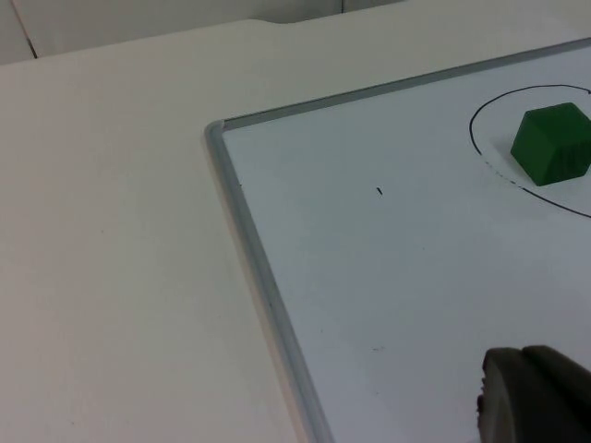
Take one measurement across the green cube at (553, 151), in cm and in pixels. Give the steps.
Physical span ~ 6.7 cm
Edges: (545, 108), (560, 181)
Apparent span = sqrt((560 - 545)**2 + (181 - 108)**2) = 75 px
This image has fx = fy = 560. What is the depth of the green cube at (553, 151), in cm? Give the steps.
Depth = focal length * physical span / apparent span = 560 * 6.7 / 75 = 50.0 cm
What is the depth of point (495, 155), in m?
0.549
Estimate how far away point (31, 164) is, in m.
0.559
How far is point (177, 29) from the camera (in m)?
0.734
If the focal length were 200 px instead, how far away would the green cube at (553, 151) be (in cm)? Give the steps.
Depth = focal length * physical span / apparent span = 200 * 6.7 / 75 = 17.9 cm
